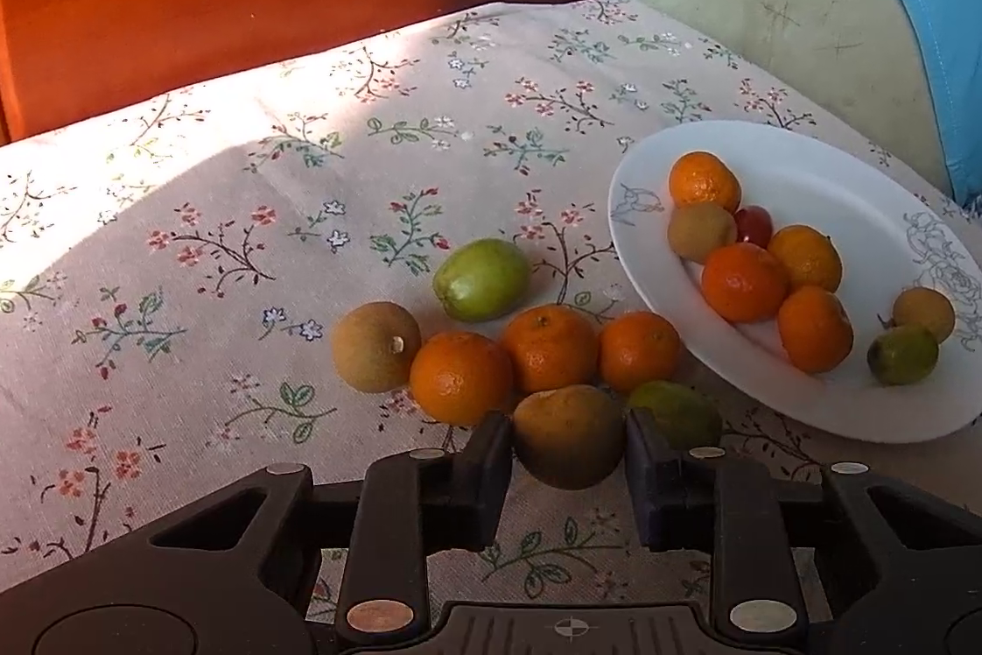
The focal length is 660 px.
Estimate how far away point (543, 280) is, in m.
0.254
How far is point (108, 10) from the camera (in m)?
0.246
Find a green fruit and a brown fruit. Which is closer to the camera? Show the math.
Green fruit: pixel (481, 278), depth ≈ 22.0 cm
Brown fruit: pixel (376, 347), depth ≈ 18.6 cm
Comparison: 18.6 < 22.0
Closer: brown fruit
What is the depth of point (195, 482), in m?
0.158
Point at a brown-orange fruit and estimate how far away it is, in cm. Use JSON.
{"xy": [569, 434], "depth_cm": 13.8}
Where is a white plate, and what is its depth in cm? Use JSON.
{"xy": [845, 189], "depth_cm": 33.8}
